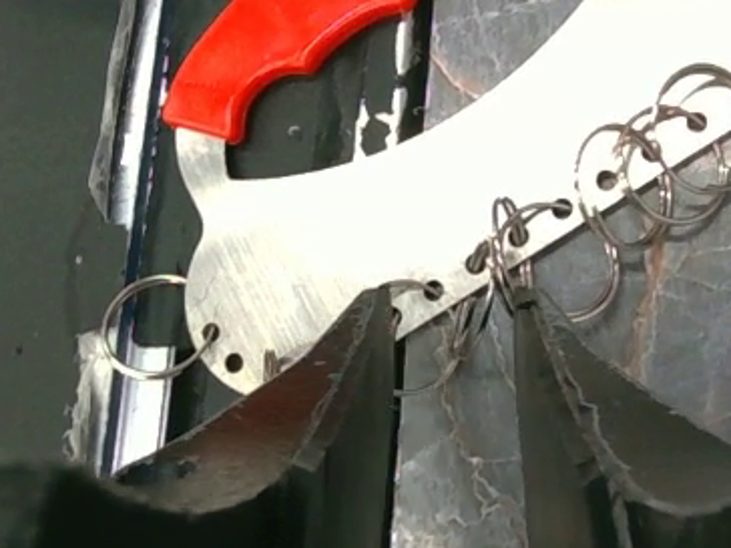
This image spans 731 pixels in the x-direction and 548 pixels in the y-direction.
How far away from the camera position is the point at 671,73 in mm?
159

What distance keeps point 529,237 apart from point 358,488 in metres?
0.080

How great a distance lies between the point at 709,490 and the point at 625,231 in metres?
0.099

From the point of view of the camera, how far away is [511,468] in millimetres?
166

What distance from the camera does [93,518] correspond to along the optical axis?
0.131 feet

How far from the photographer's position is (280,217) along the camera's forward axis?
18.7cm

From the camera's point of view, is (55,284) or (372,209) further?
(55,284)

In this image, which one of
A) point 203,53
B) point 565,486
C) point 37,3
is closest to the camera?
point 565,486

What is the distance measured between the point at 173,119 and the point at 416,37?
57mm

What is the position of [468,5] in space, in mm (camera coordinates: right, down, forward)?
(22, -57, 179)

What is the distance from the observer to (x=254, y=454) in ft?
0.274

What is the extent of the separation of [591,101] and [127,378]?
0.115m

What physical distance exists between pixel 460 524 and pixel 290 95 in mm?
96

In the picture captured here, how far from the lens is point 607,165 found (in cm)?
16.3

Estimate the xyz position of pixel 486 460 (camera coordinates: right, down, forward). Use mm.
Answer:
(24, 36, 168)

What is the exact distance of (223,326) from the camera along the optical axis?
0.189 meters

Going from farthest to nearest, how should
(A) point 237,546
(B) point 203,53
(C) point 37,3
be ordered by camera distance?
(C) point 37,3 → (B) point 203,53 → (A) point 237,546

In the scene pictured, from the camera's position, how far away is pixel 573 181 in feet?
0.541

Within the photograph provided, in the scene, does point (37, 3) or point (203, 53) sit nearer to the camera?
point (203, 53)

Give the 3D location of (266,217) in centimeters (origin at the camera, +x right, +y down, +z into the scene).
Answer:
(-2.1, -1.2, 18.8)

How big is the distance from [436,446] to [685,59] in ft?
0.293

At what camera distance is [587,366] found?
0.347ft
